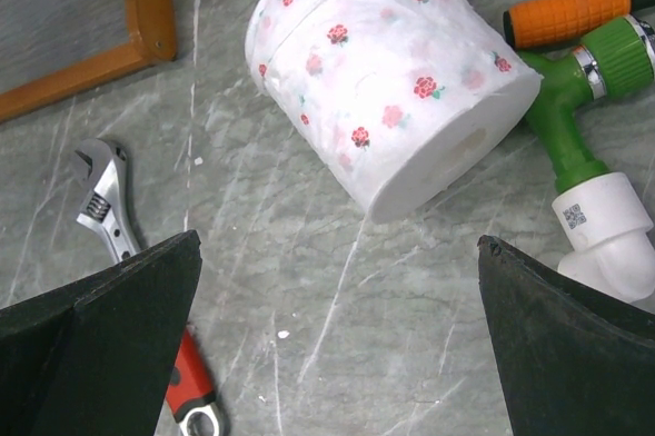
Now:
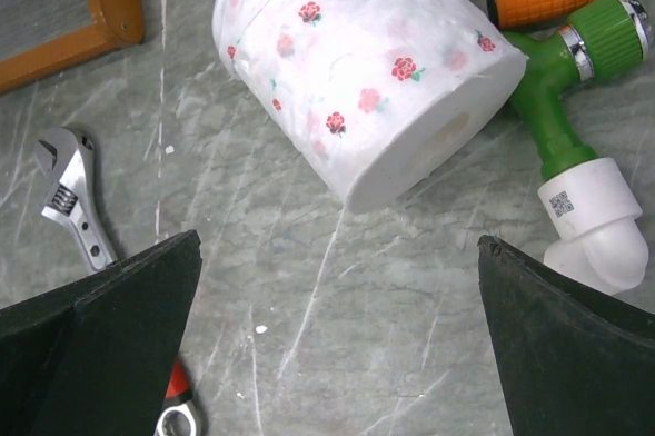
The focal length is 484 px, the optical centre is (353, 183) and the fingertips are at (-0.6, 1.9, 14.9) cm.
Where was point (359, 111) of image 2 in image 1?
[383, 126]
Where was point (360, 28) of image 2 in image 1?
[385, 49]
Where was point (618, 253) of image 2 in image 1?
[630, 263]
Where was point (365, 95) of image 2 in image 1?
[388, 111]
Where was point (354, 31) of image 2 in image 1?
[379, 52]
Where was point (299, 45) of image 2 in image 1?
[327, 64]
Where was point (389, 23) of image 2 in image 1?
[412, 45]
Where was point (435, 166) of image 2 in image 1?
[453, 179]
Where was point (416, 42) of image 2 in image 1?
[437, 63]
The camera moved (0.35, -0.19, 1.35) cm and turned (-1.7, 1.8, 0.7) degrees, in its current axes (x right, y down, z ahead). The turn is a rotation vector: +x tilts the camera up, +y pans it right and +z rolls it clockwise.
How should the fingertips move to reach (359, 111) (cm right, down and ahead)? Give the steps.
Match in image 1: (383, 126)
Lens distortion: small
Without the rotation = (383, 126) rotated by (1.7, -1.8, -0.7) degrees = (367, 111)
Disparity in x = 367 - 359 = 8 px, too small to triangulate
Estimated depth ≈ 19.4 cm
Right of the camera = (x - centre x) × depth / focal length = (359 - 353) × 19.4 / 484 = 0.2 cm
Down from the camera = (y - centre y) × depth / focal length = (111 - 183) × 19.4 / 484 = -2.9 cm
From the fingertips = (right, down, depth) - fingertips = (0.2, -2.9, 19.4) - (-0.6, 1.9, 14.9) = (0.8, -4.8, 4.5) cm
Would the fingertips close on that exact spot? no
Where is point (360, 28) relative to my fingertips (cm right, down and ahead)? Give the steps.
Match in image 1: (385, 49)
Lens distortion: small
Without the rotation = (385, 49) rotated by (1.7, -1.8, -0.7) degrees = (368, 33)
Disparity in x = 368 - 360 = 8 px, too small to triangulate
Estimated depth ≈ 19.5 cm
Right of the camera = (x - centre x) × depth / focal length = (360 - 353) × 19.5 / 484 = 0.3 cm
Down from the camera = (y - centre y) × depth / focal length = (28 - 183) × 19.5 / 484 = -6.2 cm
From the fingertips = (right, down, depth) - fingertips = (0.3, -6.2, 19.5) - (-0.6, 1.9, 14.9) = (0.9, -8.1, 4.6) cm
Would the fingertips close on that exact spot? no
